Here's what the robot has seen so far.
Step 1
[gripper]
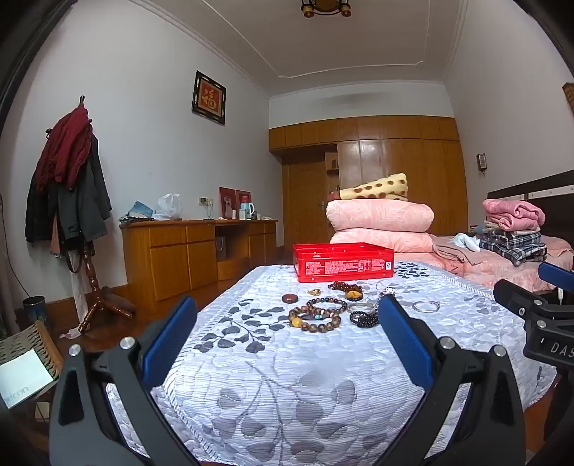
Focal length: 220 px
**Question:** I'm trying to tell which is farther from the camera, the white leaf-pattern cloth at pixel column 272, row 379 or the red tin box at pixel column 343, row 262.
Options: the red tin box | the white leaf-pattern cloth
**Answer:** the red tin box

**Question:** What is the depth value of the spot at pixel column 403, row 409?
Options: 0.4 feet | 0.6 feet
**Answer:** 0.4 feet

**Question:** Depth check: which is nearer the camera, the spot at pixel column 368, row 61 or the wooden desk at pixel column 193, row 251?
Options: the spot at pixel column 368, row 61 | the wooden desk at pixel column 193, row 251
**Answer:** the wooden desk at pixel column 193, row 251

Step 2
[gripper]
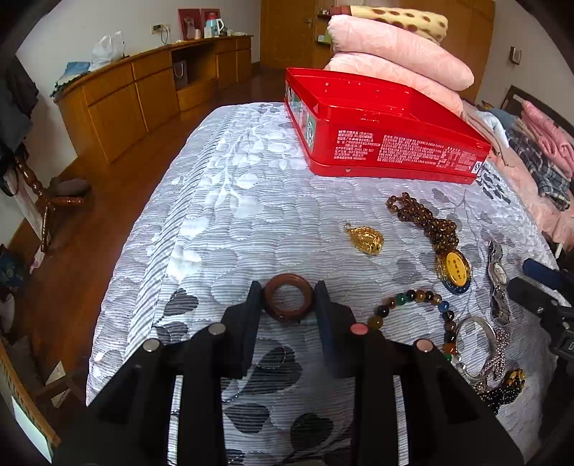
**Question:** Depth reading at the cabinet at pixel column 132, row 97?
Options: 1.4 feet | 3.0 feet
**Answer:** 3.0 feet

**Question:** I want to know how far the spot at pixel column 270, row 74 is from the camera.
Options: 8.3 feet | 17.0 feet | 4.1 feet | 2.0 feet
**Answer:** 8.3 feet

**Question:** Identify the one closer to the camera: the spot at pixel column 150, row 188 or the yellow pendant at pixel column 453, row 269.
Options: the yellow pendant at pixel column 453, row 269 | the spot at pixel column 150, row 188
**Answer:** the yellow pendant at pixel column 453, row 269

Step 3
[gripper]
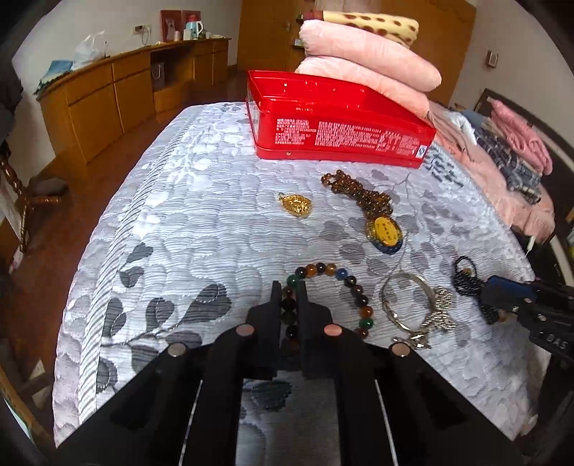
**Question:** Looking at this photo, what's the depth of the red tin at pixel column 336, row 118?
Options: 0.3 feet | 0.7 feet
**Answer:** 0.7 feet

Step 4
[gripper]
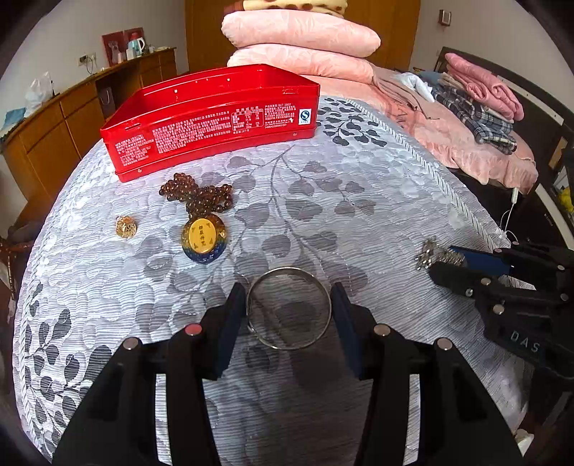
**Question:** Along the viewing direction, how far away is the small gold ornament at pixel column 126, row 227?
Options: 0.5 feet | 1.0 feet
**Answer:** 0.5 feet

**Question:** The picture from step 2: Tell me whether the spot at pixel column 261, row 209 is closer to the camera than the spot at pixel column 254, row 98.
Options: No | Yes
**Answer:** Yes

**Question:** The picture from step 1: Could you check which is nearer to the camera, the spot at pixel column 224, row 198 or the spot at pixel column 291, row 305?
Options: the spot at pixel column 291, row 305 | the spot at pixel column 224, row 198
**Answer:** the spot at pixel column 291, row 305

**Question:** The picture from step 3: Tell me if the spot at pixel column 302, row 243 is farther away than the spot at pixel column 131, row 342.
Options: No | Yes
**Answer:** Yes

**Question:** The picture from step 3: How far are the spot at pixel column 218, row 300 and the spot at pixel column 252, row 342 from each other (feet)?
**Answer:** 0.2 feet

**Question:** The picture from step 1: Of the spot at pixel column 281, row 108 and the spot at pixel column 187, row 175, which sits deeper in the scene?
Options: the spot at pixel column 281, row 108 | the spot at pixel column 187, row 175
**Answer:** the spot at pixel column 281, row 108

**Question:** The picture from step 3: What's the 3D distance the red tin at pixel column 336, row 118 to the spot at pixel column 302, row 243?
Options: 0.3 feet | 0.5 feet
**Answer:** 0.5 feet

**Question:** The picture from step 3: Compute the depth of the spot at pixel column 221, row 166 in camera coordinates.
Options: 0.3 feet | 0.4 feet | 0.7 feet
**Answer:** 0.7 feet

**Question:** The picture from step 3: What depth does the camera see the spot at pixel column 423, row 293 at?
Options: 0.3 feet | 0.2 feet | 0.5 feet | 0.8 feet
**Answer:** 0.5 feet

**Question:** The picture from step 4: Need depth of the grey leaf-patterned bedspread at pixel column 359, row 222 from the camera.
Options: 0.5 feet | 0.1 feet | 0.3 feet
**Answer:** 0.5 feet

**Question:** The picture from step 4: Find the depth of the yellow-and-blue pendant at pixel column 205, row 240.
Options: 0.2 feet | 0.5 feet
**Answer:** 0.5 feet

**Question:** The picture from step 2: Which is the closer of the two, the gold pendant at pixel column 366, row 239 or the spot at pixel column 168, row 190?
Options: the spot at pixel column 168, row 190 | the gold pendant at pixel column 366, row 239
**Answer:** the gold pendant at pixel column 366, row 239

